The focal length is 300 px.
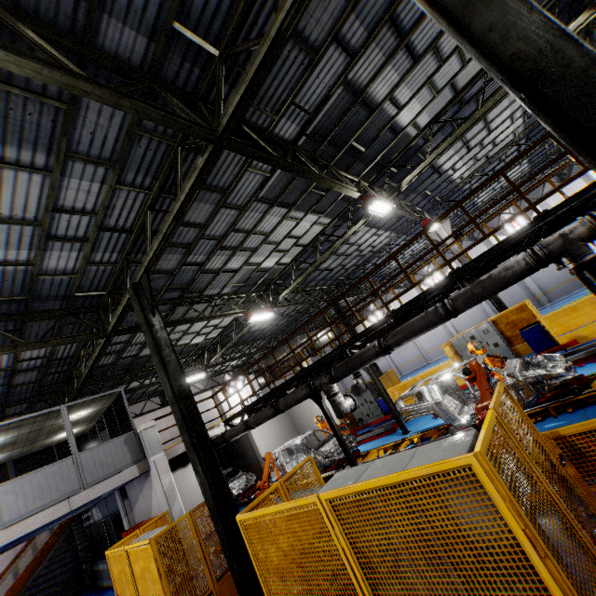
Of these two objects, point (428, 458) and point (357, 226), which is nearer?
point (428, 458)

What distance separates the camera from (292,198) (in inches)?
402

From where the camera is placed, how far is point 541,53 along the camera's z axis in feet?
8.25

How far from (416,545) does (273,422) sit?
18571mm

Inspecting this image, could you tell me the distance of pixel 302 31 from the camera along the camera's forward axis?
5.70 m

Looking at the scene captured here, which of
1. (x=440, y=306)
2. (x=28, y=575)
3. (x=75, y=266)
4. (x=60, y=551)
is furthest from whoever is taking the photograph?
(x=60, y=551)

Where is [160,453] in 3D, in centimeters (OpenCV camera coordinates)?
(-534, 602, 1158)

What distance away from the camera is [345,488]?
3350mm

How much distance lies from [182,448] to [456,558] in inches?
481

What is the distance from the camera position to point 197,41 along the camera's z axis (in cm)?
497

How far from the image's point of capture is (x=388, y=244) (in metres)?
19.2

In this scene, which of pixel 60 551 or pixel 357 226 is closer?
pixel 357 226

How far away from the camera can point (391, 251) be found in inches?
854

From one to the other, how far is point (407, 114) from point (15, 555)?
27.2 m

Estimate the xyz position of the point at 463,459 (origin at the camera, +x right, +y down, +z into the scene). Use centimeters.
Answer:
(142, 139, 256)

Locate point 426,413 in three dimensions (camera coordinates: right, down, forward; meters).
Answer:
(3.98, 3.60, 9.26)

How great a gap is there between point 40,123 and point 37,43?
1572mm

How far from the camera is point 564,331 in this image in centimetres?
1191

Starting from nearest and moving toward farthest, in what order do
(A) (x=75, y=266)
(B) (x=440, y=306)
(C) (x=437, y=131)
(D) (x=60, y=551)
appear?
(B) (x=440, y=306)
(A) (x=75, y=266)
(C) (x=437, y=131)
(D) (x=60, y=551)

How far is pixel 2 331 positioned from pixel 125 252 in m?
3.86

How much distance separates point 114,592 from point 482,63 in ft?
70.4

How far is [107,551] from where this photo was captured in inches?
356

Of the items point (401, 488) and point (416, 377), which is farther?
point (416, 377)
